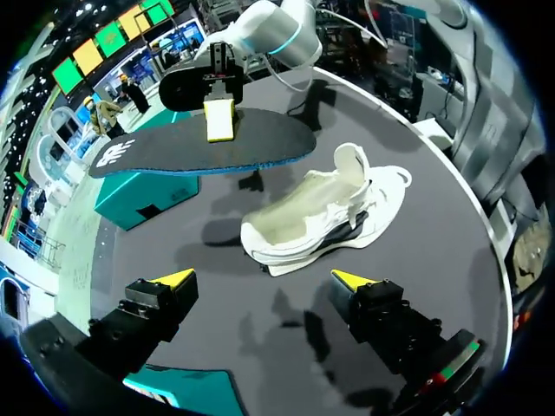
- The insole @ <200, 147> — depth? (in centimetres)
- 13.6 centimeters.
- Camera distance of the surface at <329, 75>? (in centimetres)
- 64.7 centimeters.
- camera to the surface at <189, 329> distance pls
(in centimetres)
- 26.5 centimeters.
